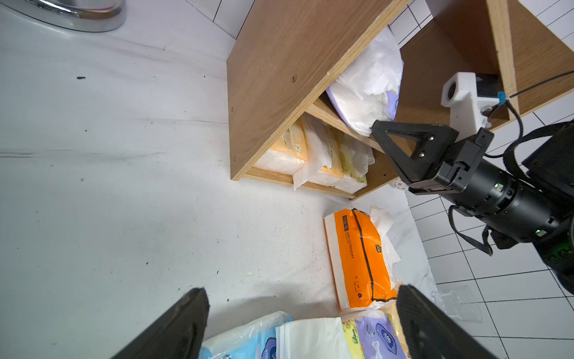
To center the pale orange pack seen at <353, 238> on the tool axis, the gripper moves 4 inches right and 6 inches down.
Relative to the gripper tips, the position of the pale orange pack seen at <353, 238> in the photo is higher.
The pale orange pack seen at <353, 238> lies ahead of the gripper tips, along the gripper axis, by 8 inches.
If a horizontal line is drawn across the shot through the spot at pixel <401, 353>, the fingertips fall above it.
